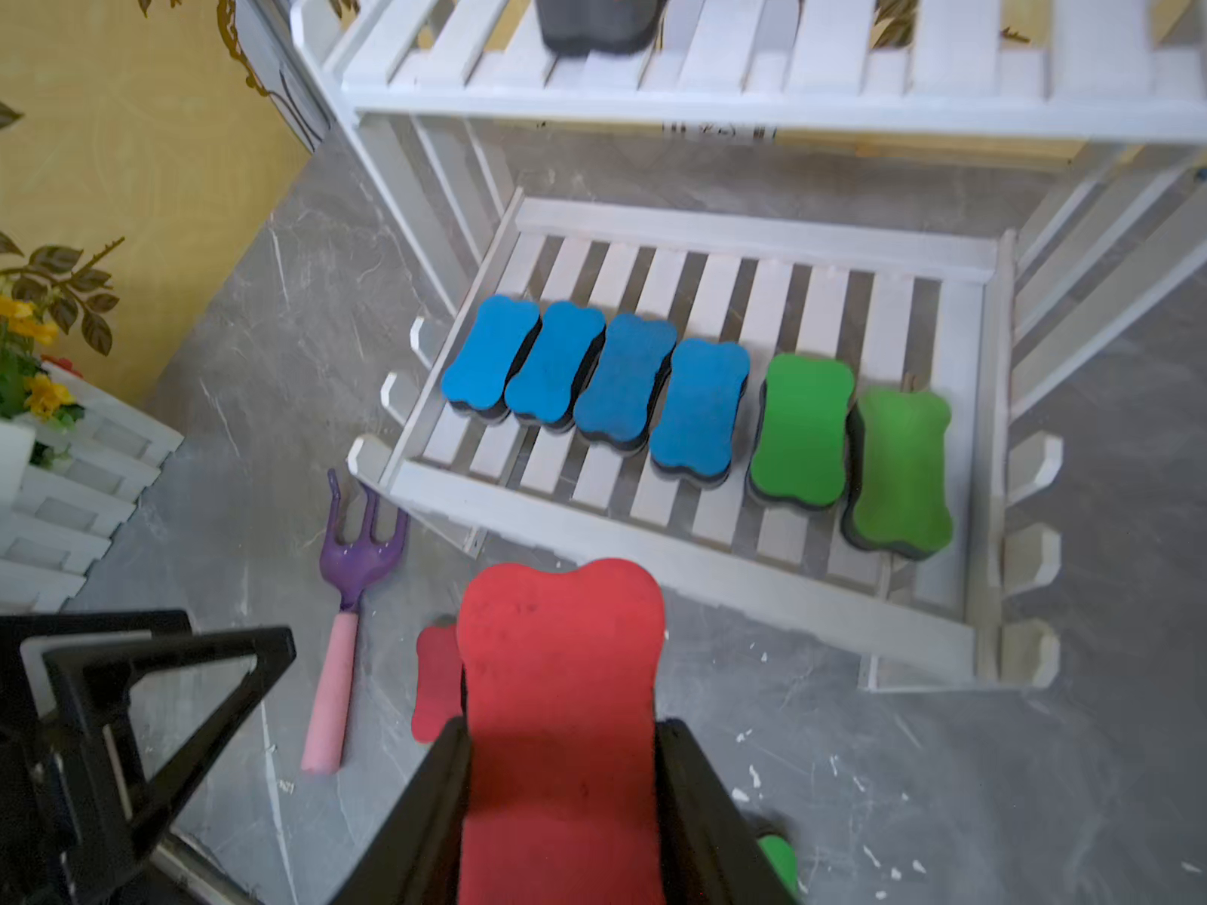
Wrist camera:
Operator: Before I go further, how long is the green eraser near (x=795, y=473)? Tell me briefly.
Robot: Around 2.8 in long.
Operator: Which one is closer up, the pink handle or the green eraser near (x=795, y=473)? Answer in a sentence.
Robot: The green eraser sits closer.
Operator: Roughly how far is the green eraser near (x=795, y=473) from the pink handle near (x=333, y=692) in the actual scene? Tell me briefly.
Robot: Looks like 13.4 in.
